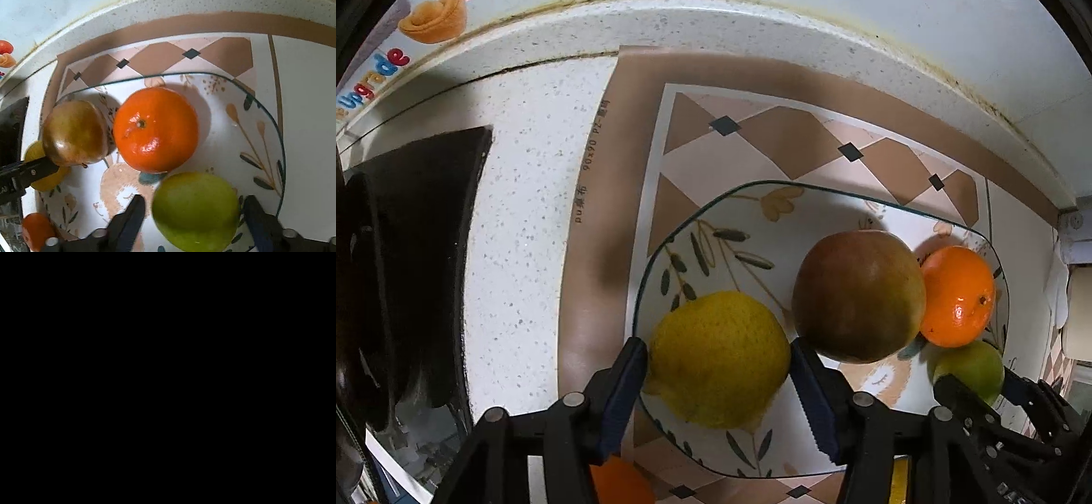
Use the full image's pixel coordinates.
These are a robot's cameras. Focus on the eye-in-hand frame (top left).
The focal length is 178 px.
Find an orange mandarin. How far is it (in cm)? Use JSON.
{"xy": [156, 129], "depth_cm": 10.4}
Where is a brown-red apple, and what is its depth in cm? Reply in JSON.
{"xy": [76, 133], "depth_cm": 11.4}
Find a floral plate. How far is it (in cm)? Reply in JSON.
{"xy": [255, 135], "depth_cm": 12.5}
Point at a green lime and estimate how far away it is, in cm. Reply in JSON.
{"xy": [197, 212], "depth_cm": 9.2}
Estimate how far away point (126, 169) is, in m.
0.157
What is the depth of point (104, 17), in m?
0.153
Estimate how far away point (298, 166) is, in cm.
13.4
